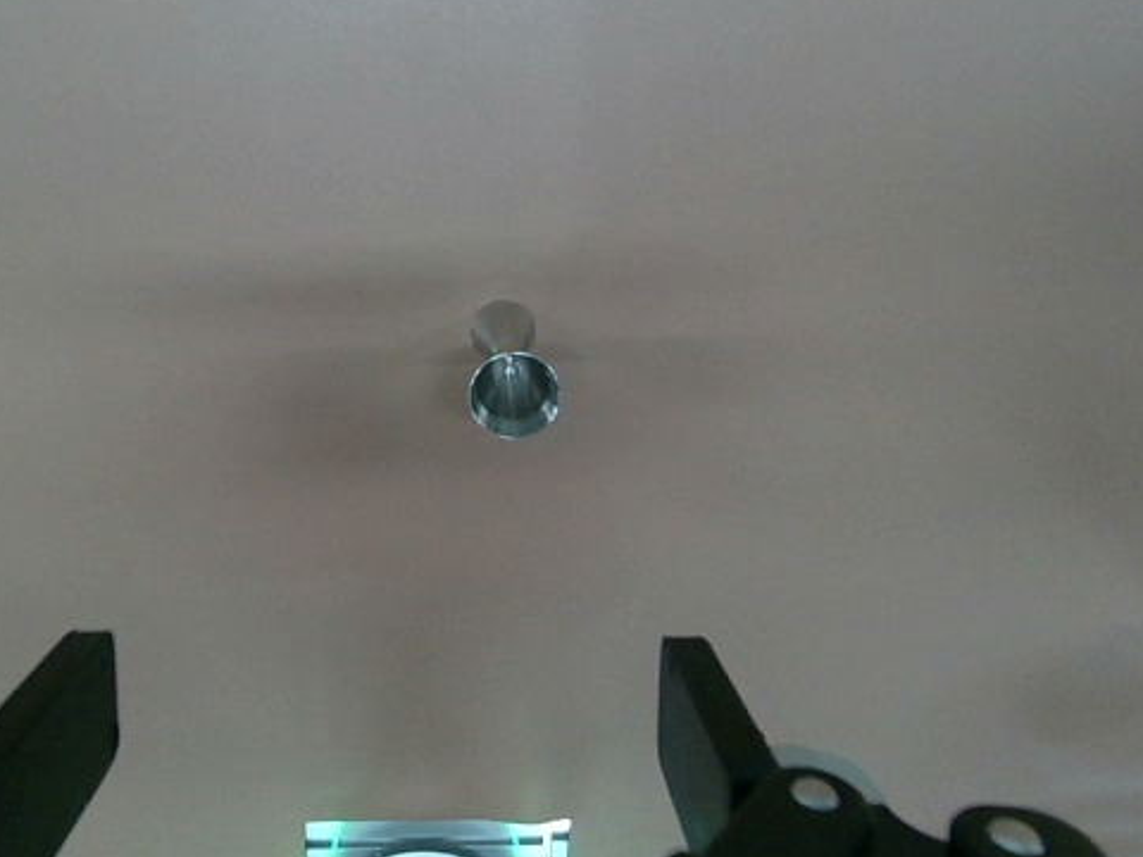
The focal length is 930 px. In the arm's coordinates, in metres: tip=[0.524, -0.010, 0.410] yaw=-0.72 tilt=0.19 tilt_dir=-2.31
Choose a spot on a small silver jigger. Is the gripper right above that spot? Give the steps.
Small silver jigger: pixel (515, 391)
Where the gripper would land: (434, 213)
Gap right in the picture ~ 0.043 m
Gap up in the picture ~ -0.086 m
Picture right, in the arm's axes = (cos(yaw), sin(yaw)) = (cos(-0.72), sin(-0.72)) = (0.752, -0.659)
Picture up, in the arm's axes = (-sin(yaw), cos(yaw)) = (0.659, 0.752)
Move = gap right * picture right + gap up * picture up = 0.043 * (0.752, -0.659) + (-0.086) * (0.659, 0.752) = (-0.024, -0.093) m
Target = tip + move = (0.524, -0.010) + (-0.024, -0.093) = (0.500, -0.103) m
Distance to move = sqrt((-0.024)**2 + (-0.093)**2) = 0.096 m
Lined up (within 0.02 m)? 0.096 >= 0.02, so no
